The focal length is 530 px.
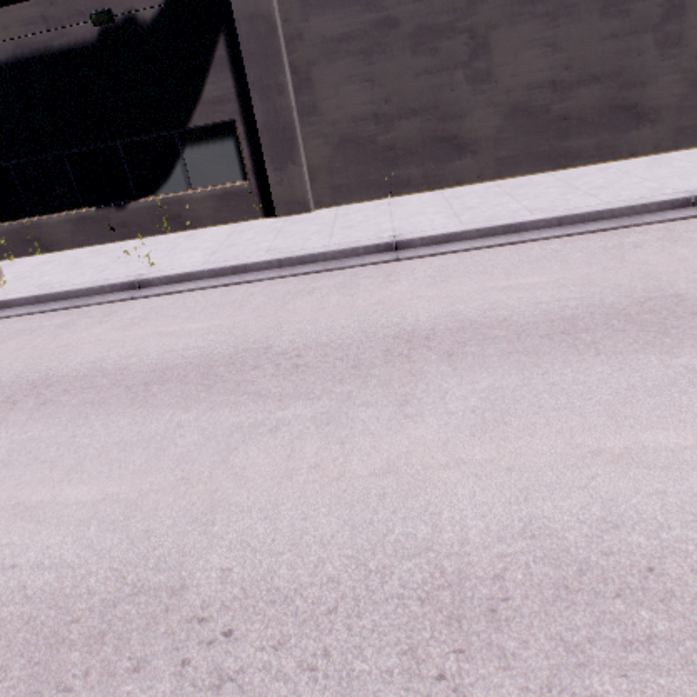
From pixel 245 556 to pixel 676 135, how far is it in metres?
13.4

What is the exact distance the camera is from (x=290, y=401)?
5.69 m

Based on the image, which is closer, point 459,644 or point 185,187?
point 459,644

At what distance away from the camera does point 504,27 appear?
11.5 m

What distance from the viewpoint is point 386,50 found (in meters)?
11.8

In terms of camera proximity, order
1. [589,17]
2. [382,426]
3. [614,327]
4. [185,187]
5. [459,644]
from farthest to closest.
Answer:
[185,187], [589,17], [614,327], [382,426], [459,644]

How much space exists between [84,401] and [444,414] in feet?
14.3

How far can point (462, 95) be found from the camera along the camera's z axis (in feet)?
39.8

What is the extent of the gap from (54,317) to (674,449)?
976 centimetres

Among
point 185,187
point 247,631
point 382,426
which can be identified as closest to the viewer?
point 247,631

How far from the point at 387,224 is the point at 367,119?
3241 millimetres

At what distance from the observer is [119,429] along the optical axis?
5687 mm

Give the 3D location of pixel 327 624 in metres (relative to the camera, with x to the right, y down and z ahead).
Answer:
(-0.14, 1.67, 3.26)

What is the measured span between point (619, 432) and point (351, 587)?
8.34 ft

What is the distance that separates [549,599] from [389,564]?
3.23 feet

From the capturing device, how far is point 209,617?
11.2ft

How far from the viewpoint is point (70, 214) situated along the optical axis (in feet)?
44.5

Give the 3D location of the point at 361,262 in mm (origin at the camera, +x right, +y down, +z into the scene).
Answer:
(194, -1538, 9465)

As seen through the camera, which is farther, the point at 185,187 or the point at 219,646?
the point at 185,187

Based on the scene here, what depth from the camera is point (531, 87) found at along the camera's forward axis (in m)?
12.0

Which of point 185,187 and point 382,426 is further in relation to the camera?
point 185,187

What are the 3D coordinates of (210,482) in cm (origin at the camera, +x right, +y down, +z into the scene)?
(-122, 117, 464)

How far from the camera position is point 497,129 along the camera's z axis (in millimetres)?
12436
